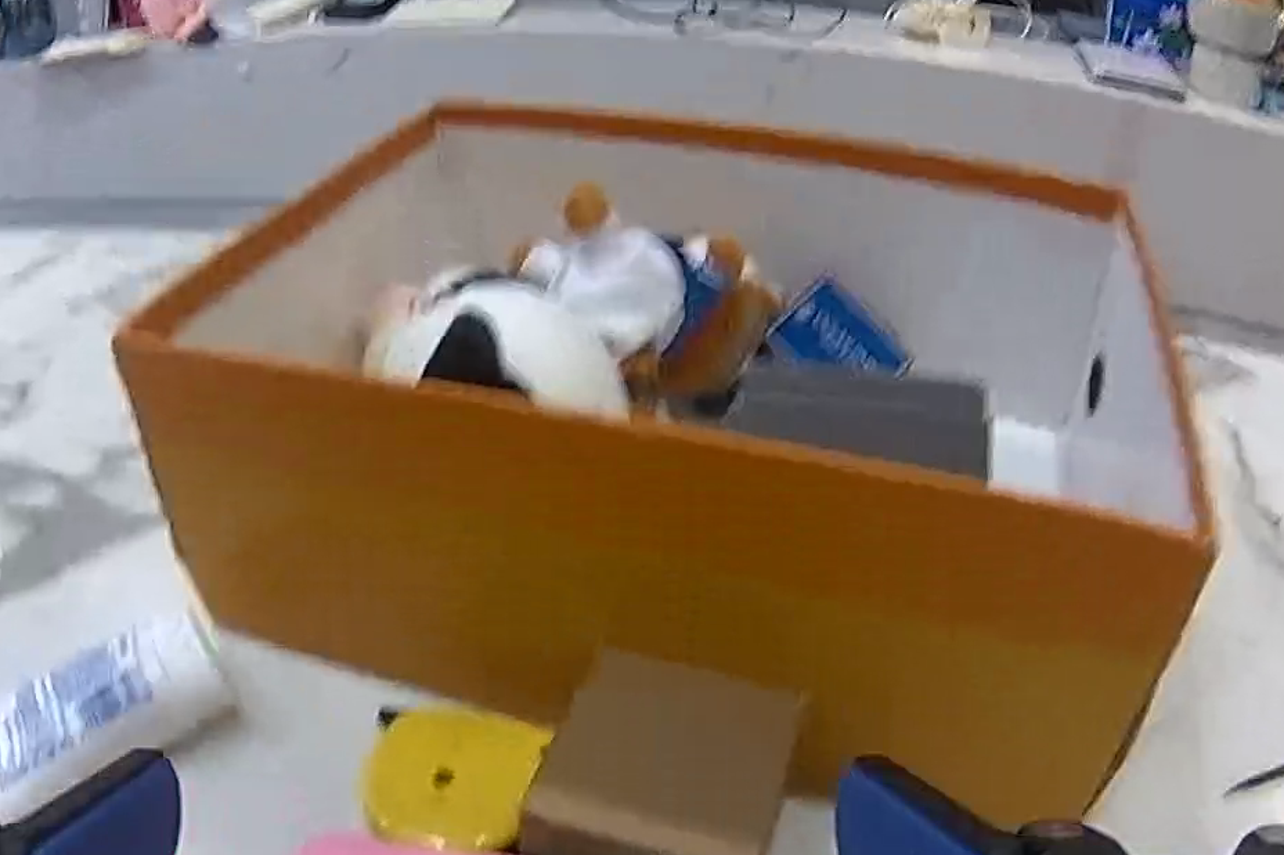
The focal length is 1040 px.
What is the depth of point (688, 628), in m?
0.256
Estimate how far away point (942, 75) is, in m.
1.209
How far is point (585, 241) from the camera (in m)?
0.324
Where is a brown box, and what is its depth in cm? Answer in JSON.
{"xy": [666, 796], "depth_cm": 23.4}
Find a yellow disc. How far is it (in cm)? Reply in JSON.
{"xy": [453, 768], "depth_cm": 27.5}
